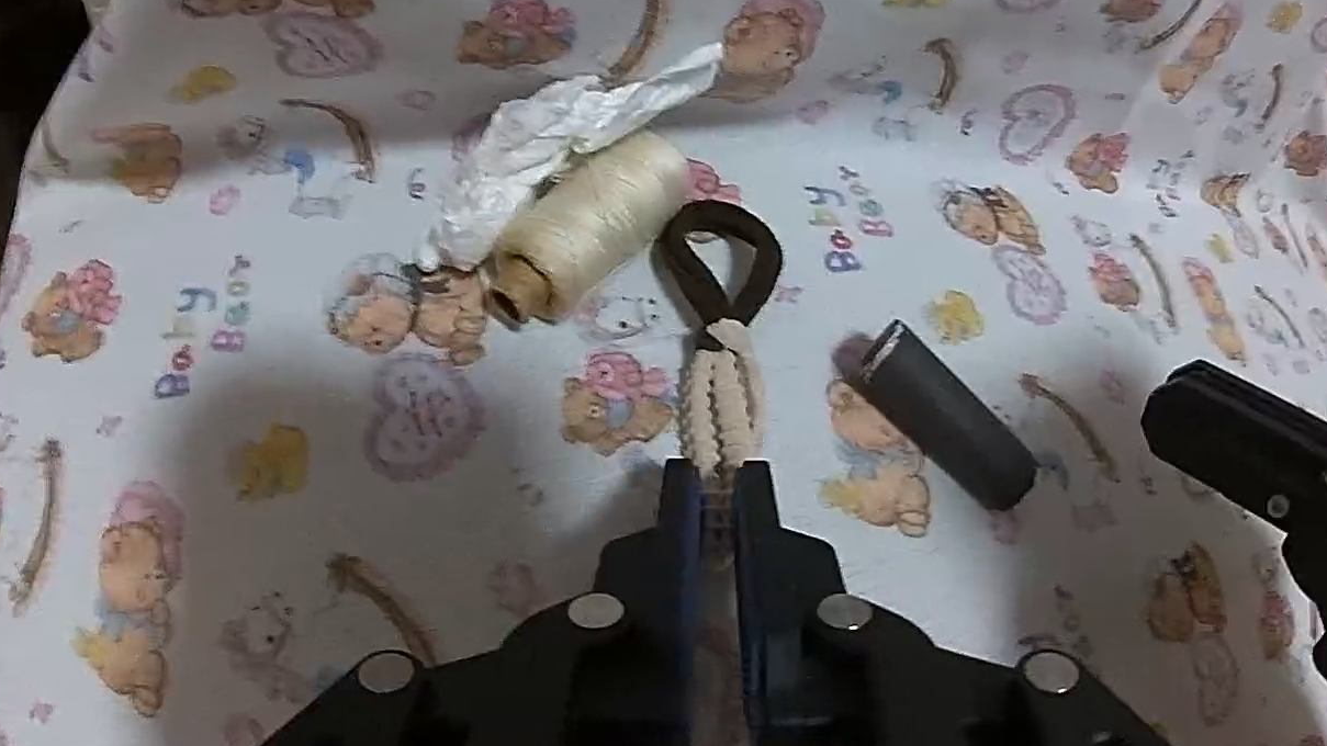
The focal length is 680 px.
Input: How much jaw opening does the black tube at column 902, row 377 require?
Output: 1.7 centimeters
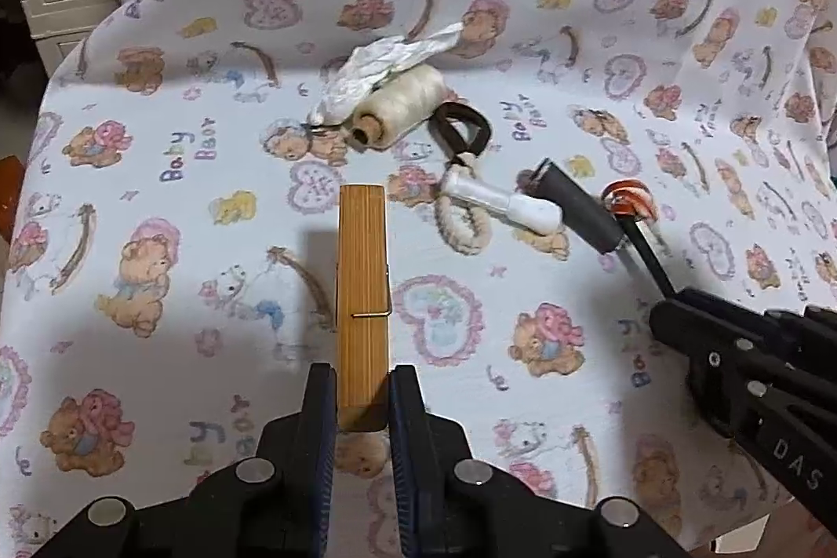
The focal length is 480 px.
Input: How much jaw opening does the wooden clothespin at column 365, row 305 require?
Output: 1.4 centimeters
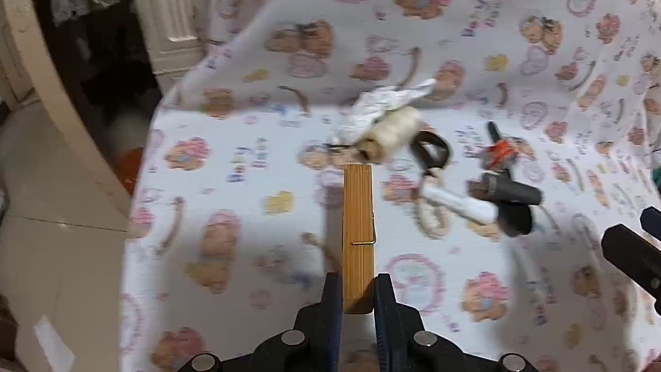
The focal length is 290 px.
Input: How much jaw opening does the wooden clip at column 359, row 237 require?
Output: 1.5 centimeters
